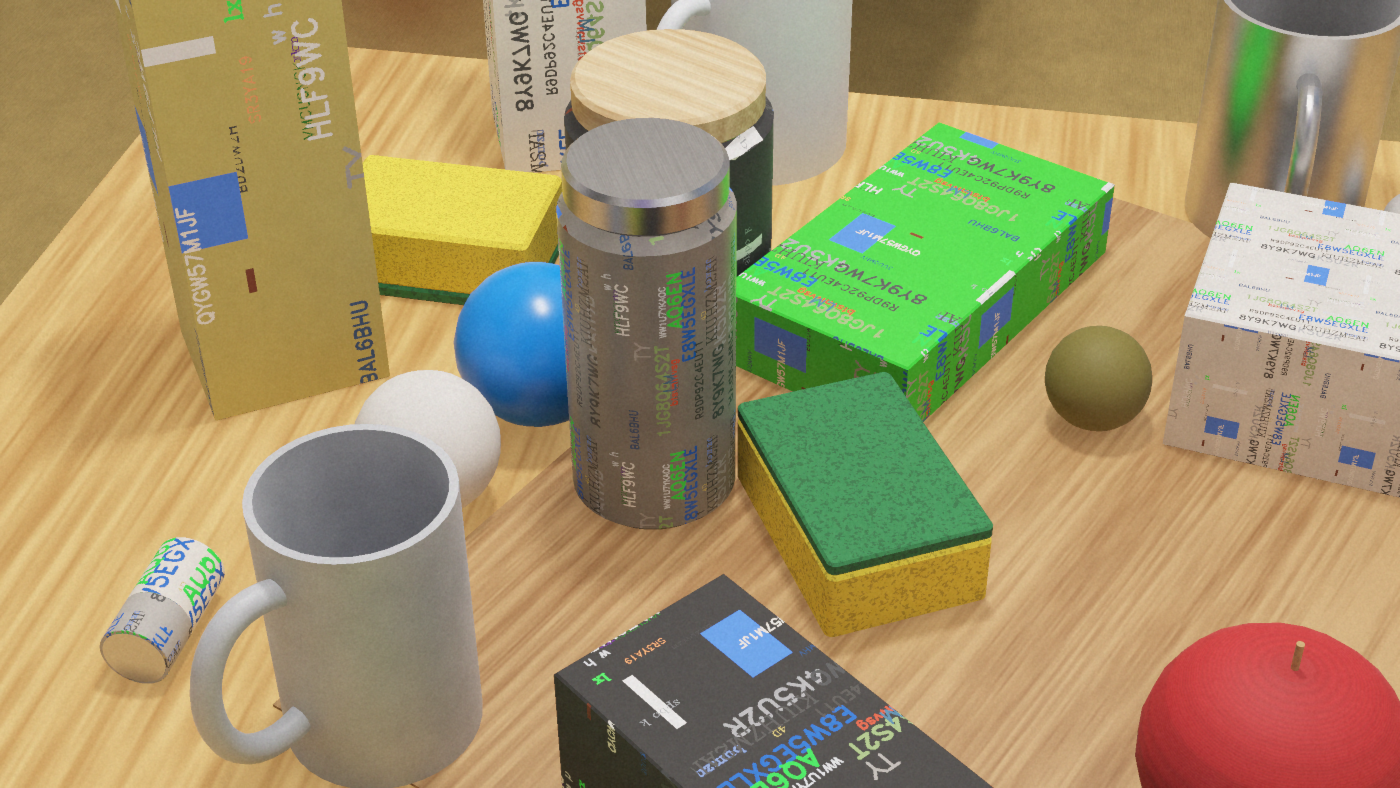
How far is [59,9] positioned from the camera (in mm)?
2567

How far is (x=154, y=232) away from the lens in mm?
944

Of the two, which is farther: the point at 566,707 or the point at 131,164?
the point at 131,164

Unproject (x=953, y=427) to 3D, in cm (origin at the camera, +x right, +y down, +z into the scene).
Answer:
(10.4, 1.4, 82.2)

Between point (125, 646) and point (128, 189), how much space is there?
0.339 metres

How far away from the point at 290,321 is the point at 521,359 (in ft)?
0.345

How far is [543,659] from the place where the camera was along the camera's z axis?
2.361ft

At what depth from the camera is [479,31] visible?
251.0cm

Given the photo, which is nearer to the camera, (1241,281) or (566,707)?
(566,707)

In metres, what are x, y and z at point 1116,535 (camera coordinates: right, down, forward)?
(0.160, 0.054, 0.769)

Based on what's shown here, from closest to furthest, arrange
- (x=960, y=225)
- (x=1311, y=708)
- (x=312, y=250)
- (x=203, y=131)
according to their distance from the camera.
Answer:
(x=1311, y=708) < (x=203, y=131) < (x=312, y=250) < (x=960, y=225)

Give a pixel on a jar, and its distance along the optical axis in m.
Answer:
[649, 320], 0.706 m

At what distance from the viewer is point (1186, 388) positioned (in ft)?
2.596

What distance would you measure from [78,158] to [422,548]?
1797 millimetres

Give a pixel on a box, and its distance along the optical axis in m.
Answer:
[921, 269], 0.846 m

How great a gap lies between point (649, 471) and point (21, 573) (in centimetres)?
24.1

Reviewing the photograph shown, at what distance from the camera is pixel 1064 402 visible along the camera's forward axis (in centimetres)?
80.1

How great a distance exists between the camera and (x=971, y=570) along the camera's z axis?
728mm

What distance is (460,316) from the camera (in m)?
0.803
